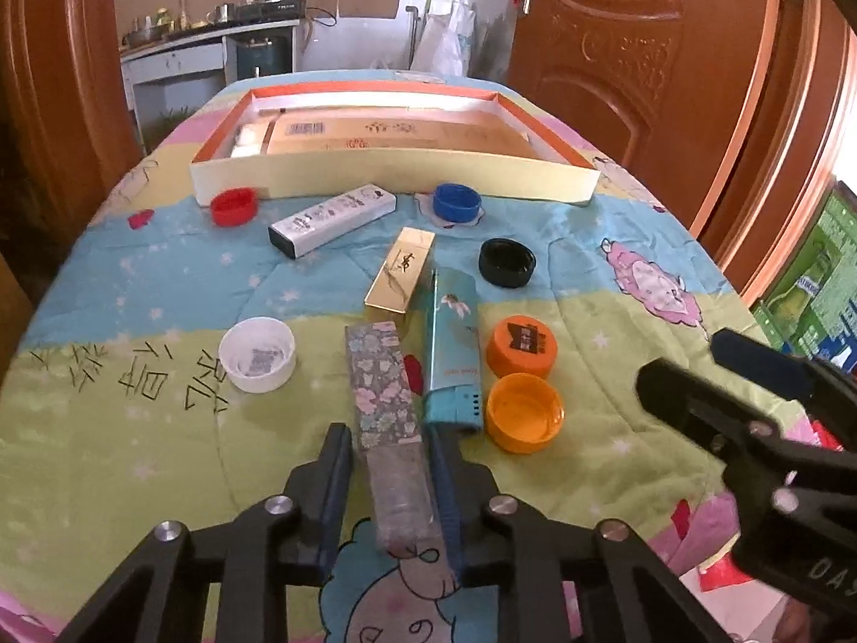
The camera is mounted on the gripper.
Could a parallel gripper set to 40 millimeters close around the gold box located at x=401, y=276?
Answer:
Yes
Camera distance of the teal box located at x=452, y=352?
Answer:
142 millimeters
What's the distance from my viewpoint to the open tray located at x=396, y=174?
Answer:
224 millimeters
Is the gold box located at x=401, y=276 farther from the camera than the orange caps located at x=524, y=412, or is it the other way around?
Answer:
The gold box
